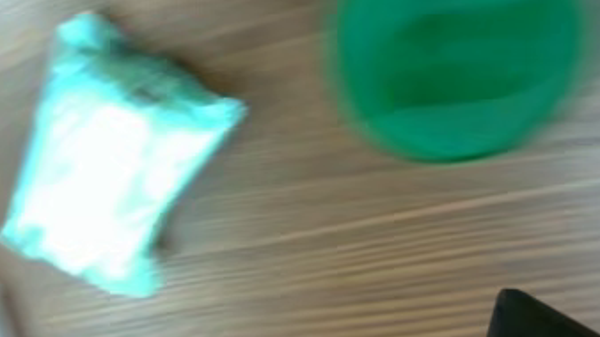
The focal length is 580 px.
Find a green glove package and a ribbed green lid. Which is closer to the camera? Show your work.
Green glove package: pixel (135, 125), depth ≈ 23.3 cm
Ribbed green lid: pixel (458, 16), depth ≈ 14.3 cm
Comparison: 14.3 < 23.3
Closer: ribbed green lid
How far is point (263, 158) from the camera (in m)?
0.265
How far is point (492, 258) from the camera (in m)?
0.267
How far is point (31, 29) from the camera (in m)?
0.257
